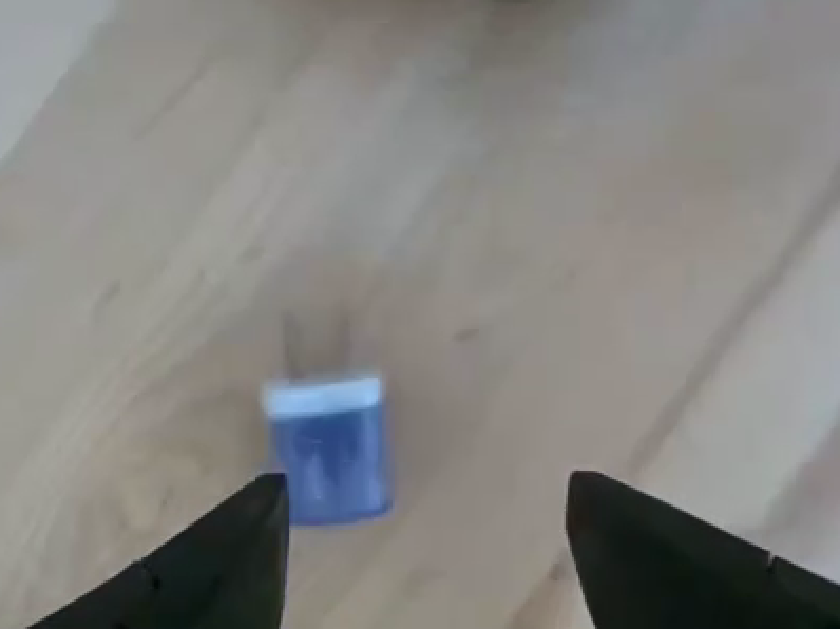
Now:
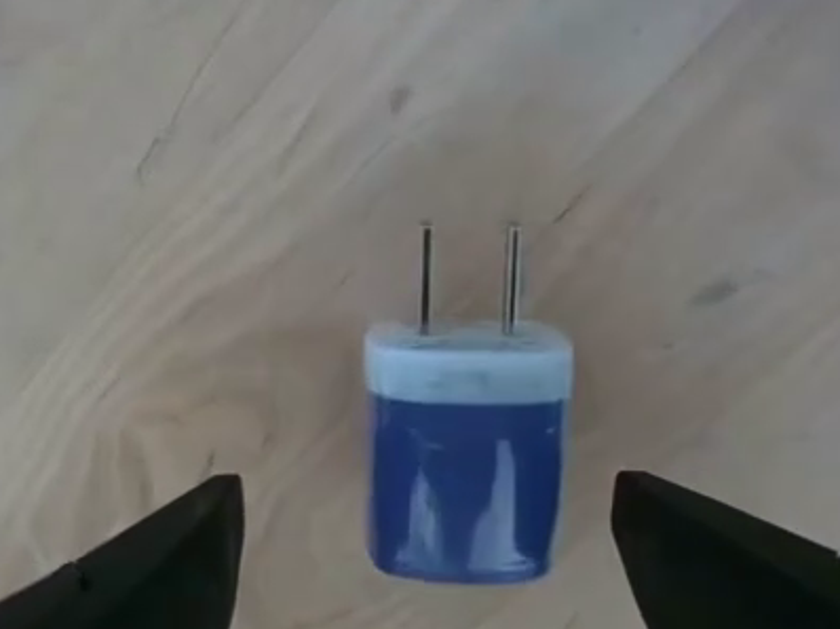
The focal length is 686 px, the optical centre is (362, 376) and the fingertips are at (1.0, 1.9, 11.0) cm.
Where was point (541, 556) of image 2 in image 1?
[387, 497]
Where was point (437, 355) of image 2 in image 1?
[304, 389]
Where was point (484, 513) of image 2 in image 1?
[350, 476]
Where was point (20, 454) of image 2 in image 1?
[24, 515]
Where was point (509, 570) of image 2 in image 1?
[370, 509]
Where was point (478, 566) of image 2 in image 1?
[352, 509]
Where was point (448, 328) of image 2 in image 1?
[307, 374]
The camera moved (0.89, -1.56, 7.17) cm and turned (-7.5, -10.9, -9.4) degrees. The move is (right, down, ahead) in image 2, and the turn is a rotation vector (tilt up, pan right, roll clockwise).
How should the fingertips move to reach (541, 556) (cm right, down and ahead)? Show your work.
In image 1: (387, 497)
Lens distortion: small
With the camera's turn undone = (387, 497) rotated by (7.5, 10.9, 9.4) degrees = (505, 421)
Disparity in y = 421 - 556 = -135 px
Pixels from centre = 421 - 376 = 45 px
Depth = (focal length · move down - pixels from centre · move ahead) / disparity = (686 · (-1.56) - 45 · 7.17) / (-135) = (-1070.16 - 322.65) / (-135) = -1392.81 / (-135) = 10.3 cm
Right of the camera = (x - centre x) · depth / focal length = (541 - 362) · 10.3 / 686 = 2.7 cm
Down from the camera = (y - centre y) · depth / focal length = (556 - 376) · 10.3 / 686 = 2.7 cm
Offset = (right, down, depth) - fingertips = (2.7, 2.7, 10.3) - (1.0, 1.9, 11.0) = (1.7, 0.8, -0.7) cm
If I closed now, would that point be between the fingertips? yes
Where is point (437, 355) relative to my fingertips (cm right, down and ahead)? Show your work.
In image 1: (304, 389)
Lens distortion: small
With the camera's turn undone = (304, 389) rotated by (7.5, 10.9, 9.4) degrees = (441, 300)
Disparity in y = 300 - 355 = -55 px
Pixels from centre = 300 - 376 = -76 px
Depth = (focal length · move down - pixels from centre · move ahead) / disparity = (686 · (-1.56) - (-76) · 7.17) / (-55) = (-1070.16 - (-544.92)) / (-55) = -525.24 / (-55) = 9.5 cm
Right of the camera = (x - centre x) · depth / focal length = (437 - 362) · 9.5 / 686 = 1.0 cm
Down from the camera = (y - centre y) · depth / focal length = (355 - 376) · 9.5 / 686 = -0.3 cm
Offset = (right, down, depth) - fingertips = (1.0, -0.3, 9.5) - (1.0, 1.9, 11.0) = (0.0, -2.2, -1.5) cm
If I closed now, would that point be between the fingertips? no
